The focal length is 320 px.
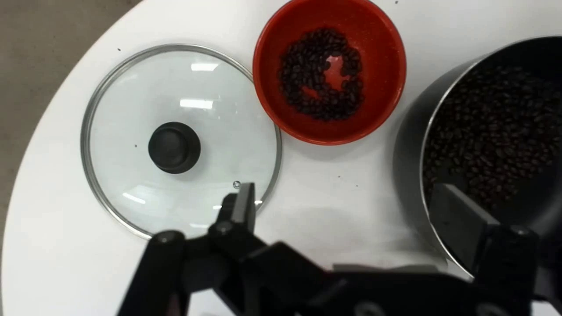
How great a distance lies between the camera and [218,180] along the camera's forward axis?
1.318ft

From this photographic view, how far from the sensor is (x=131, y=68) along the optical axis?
0.395 meters

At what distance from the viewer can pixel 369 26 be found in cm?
34.9

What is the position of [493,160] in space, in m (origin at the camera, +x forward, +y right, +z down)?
(0.380, 0.250, 0.002)

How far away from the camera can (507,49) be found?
304 mm

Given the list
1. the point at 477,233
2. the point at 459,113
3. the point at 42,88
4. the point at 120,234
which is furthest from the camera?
the point at 42,88

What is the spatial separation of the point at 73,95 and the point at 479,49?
1.630 feet

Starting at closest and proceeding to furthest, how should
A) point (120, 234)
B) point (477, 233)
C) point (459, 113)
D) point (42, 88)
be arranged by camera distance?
1. point (477, 233)
2. point (459, 113)
3. point (120, 234)
4. point (42, 88)

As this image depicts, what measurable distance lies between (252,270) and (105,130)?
0.379 meters

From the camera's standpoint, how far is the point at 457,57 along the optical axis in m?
0.386

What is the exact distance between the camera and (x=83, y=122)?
39.5cm

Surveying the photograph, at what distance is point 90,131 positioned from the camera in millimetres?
400

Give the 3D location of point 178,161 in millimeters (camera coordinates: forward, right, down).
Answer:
(347, -110, 3)

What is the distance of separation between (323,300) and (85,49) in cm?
128.1

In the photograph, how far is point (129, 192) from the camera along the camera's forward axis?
15.92 inches

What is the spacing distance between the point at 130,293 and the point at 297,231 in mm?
331

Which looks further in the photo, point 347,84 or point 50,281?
point 50,281

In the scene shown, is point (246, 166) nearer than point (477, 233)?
No

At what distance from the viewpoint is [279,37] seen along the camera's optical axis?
1.183 ft

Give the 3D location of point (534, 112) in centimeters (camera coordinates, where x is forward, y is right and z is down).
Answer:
(37.3, 29.3, -5.4)

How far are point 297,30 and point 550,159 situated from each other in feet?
1.090

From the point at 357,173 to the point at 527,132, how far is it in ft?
0.658

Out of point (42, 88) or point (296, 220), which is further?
point (42, 88)
